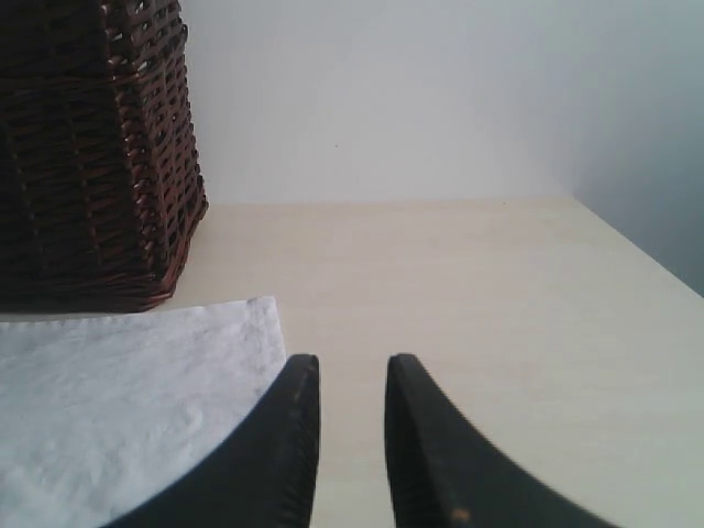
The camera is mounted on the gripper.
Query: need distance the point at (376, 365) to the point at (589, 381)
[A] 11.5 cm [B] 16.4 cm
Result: B
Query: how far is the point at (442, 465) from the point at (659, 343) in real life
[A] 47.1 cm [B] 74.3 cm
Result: A
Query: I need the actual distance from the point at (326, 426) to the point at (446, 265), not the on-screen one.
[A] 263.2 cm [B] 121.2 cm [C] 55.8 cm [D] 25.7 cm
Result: D
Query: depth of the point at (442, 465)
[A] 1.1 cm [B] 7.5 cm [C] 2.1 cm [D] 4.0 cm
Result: B
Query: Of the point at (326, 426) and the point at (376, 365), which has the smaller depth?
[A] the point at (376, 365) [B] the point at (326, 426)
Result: B
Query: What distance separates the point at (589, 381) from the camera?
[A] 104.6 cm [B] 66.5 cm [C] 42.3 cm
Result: C
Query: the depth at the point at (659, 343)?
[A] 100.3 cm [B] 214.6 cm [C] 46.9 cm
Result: C
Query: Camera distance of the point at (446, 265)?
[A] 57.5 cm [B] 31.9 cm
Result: A
